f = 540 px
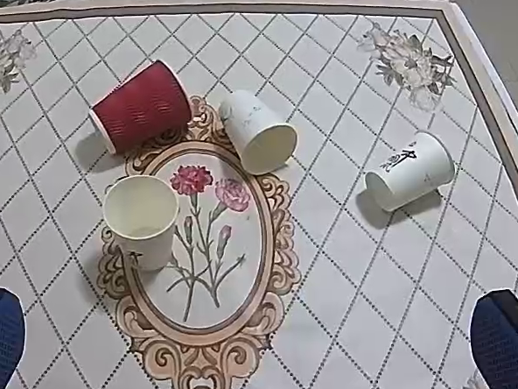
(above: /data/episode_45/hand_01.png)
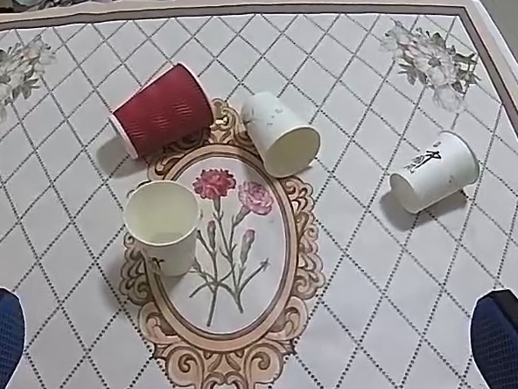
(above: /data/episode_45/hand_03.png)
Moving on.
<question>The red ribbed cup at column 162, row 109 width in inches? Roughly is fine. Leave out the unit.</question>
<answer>4</answer>
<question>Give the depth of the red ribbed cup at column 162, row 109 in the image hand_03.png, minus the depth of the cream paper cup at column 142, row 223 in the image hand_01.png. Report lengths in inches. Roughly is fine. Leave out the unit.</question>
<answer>5</answer>
